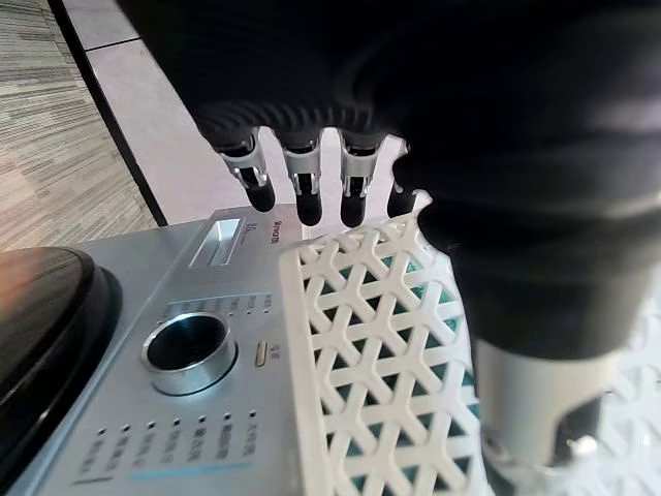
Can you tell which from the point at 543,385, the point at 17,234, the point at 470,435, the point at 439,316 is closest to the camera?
the point at 543,385

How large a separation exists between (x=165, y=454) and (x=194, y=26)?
0.659 feet

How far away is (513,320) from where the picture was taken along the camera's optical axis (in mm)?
67

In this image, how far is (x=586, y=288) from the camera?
0.059m

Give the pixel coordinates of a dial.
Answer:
(187, 346)

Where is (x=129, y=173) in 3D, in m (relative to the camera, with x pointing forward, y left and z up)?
(1.326, 0.845, 0.384)

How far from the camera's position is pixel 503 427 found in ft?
0.263

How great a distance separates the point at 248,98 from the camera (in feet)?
0.248

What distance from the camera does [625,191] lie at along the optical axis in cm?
5.0

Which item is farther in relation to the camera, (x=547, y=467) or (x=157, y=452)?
(x=157, y=452)

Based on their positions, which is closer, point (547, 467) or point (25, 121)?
point (547, 467)

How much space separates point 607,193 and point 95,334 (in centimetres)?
31.1

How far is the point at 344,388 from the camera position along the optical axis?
149 mm

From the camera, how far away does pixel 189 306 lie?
27.7cm

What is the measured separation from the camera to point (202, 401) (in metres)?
0.202

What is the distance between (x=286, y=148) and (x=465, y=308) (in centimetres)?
11.0

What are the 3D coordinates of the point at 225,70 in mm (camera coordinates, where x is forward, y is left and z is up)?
(69, 23, 41)
